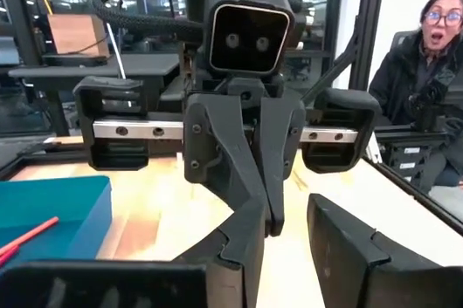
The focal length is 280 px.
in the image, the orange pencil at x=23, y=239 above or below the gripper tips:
below
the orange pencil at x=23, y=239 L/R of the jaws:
left
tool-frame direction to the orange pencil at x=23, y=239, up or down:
down
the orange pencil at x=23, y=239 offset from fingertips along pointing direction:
0.20m
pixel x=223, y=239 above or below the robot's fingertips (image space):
below
